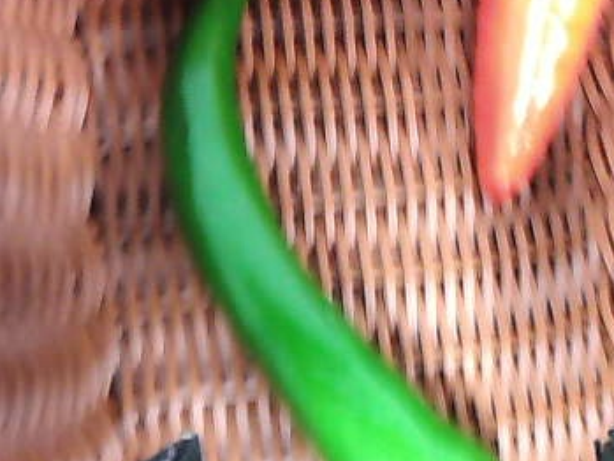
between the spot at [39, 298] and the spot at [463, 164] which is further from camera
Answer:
The spot at [463, 164].
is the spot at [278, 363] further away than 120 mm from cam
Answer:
Yes.
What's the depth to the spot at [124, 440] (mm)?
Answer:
207 mm.
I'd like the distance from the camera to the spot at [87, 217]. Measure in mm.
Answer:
212 mm.
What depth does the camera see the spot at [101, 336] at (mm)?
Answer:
209 mm.
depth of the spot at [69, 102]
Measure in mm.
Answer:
209 mm.
